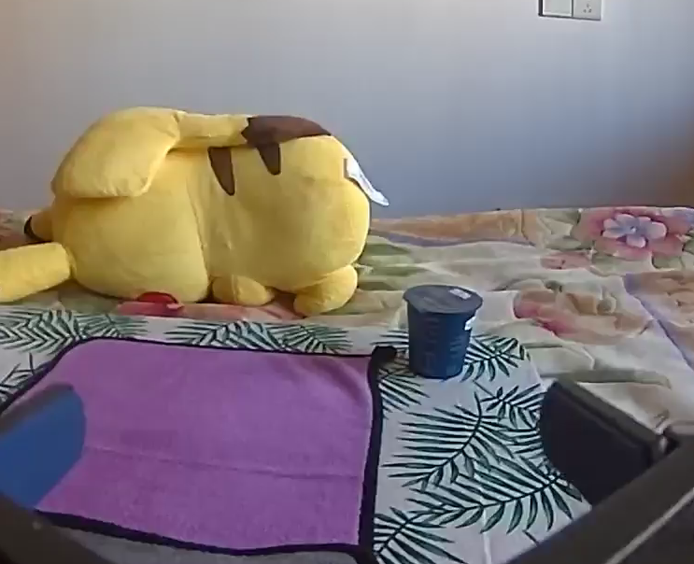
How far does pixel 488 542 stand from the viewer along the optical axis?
0.385 meters

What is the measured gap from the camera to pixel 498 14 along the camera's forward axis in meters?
1.623

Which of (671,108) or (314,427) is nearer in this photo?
(314,427)

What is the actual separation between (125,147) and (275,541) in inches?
20.10

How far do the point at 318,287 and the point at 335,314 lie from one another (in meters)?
0.037

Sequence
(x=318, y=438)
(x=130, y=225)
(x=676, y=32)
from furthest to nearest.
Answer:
(x=676, y=32), (x=130, y=225), (x=318, y=438)

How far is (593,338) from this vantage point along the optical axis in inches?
27.80

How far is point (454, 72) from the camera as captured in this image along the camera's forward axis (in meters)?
1.678

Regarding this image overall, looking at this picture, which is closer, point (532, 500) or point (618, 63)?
point (532, 500)

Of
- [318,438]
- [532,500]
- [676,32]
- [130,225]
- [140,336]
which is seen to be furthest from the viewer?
[676,32]

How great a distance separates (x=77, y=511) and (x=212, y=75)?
1503 mm

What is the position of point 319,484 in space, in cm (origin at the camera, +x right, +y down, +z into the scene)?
(-1.6, 12.9, 43.0)

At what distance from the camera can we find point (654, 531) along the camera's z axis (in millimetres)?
66

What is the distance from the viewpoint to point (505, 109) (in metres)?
1.700

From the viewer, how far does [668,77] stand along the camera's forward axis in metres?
1.639

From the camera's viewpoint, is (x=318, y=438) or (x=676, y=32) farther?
(x=676, y=32)

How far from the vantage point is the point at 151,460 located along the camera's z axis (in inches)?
17.40

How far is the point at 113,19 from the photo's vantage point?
5.470ft

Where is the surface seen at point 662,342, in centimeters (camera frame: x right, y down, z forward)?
(34.2, 7.0, 69.5)

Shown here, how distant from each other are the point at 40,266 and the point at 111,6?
120.7 centimetres

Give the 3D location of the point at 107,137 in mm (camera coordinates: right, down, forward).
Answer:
(-269, -160, 736)

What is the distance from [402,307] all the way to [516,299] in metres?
0.140

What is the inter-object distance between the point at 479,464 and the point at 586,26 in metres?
1.483
